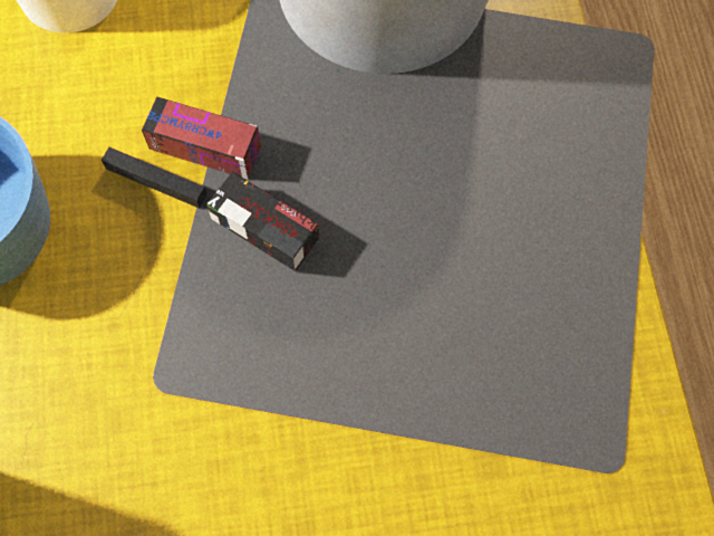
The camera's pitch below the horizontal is 70 deg.
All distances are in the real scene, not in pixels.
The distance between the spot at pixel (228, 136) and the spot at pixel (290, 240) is 7 centimeters.
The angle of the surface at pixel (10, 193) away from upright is 90 deg.
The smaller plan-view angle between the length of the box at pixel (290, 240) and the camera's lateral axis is 33 deg.
